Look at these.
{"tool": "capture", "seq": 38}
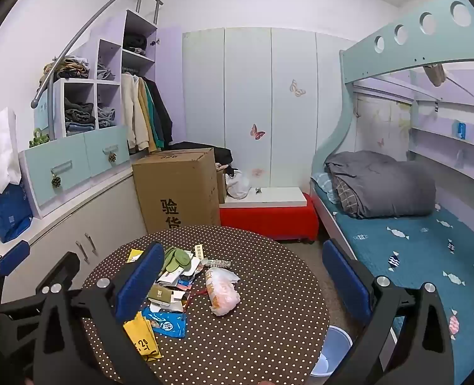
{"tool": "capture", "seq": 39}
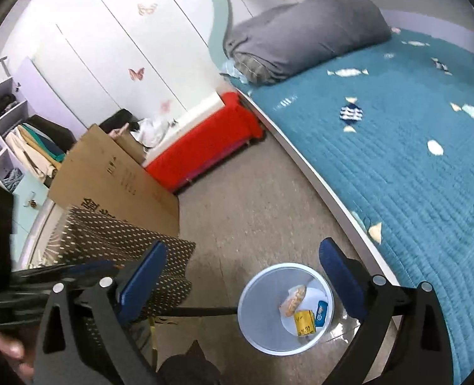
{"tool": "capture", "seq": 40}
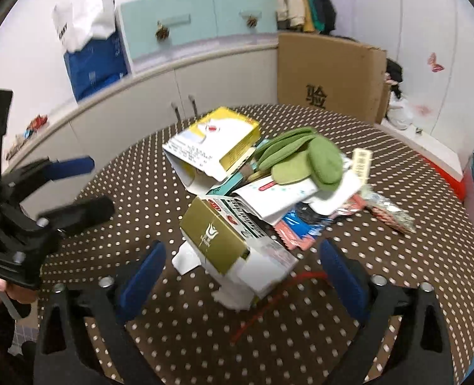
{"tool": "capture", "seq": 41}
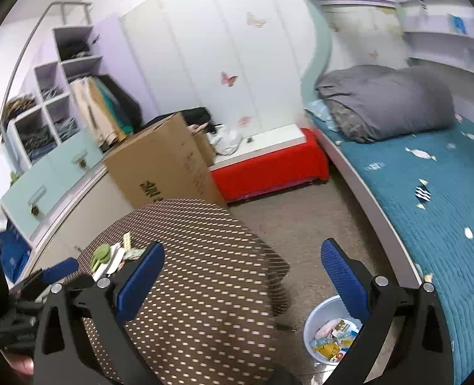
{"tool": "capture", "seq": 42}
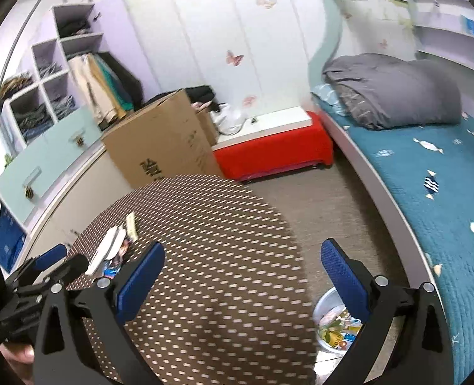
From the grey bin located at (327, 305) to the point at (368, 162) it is 0.57 metres.
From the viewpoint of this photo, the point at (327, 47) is 0.97 metres away.
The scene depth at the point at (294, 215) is 1.10 metres.
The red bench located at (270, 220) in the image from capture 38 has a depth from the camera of 1.46 metres.
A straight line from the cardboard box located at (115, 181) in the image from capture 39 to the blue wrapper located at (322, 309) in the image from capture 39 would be 1.08 metres long.
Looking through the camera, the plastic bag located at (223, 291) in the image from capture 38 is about 0.31 metres away.
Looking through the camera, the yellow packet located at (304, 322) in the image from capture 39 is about 0.51 metres away.
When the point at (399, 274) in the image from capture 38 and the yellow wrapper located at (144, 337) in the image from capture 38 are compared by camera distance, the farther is the point at (399, 274) in the image from capture 38.
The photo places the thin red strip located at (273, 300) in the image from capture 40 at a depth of 0.12 metres.
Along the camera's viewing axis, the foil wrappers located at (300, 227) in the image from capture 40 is 0.14 metres out.
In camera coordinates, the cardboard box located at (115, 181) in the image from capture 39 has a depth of 0.88 metres.
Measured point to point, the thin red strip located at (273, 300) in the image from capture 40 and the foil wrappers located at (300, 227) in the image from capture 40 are 0.06 metres apart.
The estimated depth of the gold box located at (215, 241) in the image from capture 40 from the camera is 0.12 metres.
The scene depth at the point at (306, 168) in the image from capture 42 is 1.36 metres.
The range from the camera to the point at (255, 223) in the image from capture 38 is 1.47 metres.
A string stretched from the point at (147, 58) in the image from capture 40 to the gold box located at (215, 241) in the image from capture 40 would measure 0.72 metres.
